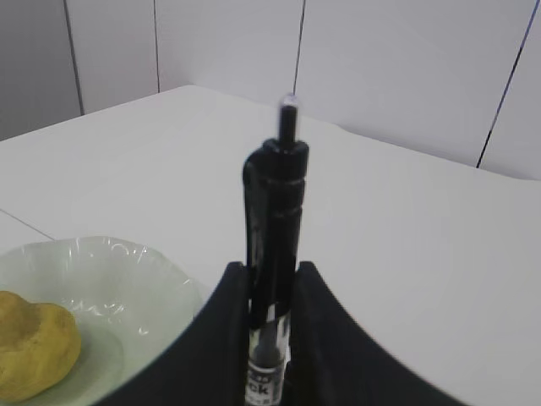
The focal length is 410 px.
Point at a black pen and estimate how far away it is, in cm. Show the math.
Location: (275, 169)
Edges: (246, 247), (296, 252)
Span in the image = √((296 − 246)² + (252 − 247)²) = 50 px
Physical span ≈ 1.3 cm
Depth = focal length × physical span / span in the image = 410 × 1.3 / 50 = 10.7 cm
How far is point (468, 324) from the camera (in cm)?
43.4
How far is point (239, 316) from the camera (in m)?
0.088
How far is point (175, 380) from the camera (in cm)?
6.5
